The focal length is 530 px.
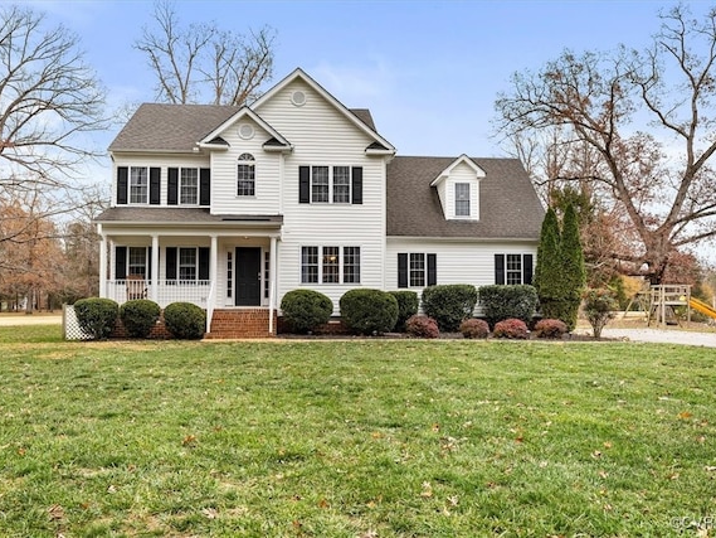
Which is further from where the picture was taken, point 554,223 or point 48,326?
point 48,326

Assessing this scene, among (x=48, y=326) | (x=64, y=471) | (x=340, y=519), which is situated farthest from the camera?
(x=48, y=326)

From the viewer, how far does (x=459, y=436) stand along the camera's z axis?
5.56 metres

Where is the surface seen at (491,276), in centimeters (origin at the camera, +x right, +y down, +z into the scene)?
(500, 28, 2013)

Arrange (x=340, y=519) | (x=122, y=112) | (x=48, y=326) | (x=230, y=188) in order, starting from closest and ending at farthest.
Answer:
(x=340, y=519)
(x=230, y=188)
(x=48, y=326)
(x=122, y=112)

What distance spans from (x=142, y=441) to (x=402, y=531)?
117 inches

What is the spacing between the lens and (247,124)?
715 inches

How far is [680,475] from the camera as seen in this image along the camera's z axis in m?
4.48

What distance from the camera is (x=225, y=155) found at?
18.2 meters

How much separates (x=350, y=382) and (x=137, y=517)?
517cm

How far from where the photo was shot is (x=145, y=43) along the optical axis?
1317 inches

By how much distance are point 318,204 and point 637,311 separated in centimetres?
2944

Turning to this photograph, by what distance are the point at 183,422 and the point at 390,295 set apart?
38.9ft

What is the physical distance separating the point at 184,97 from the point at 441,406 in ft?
103

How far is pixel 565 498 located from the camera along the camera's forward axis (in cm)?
396

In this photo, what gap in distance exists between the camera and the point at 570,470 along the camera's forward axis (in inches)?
180

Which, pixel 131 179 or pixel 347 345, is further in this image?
pixel 131 179

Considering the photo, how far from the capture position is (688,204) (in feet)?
92.0

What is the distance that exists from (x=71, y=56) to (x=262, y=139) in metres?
14.1

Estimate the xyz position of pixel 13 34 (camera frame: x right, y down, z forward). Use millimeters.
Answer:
(-16460, -11172, 25085)

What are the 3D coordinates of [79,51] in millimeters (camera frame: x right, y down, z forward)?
(-13392, -10480, 25373)

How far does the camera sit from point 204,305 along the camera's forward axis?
56.6 ft

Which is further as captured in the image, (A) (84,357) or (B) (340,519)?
(A) (84,357)
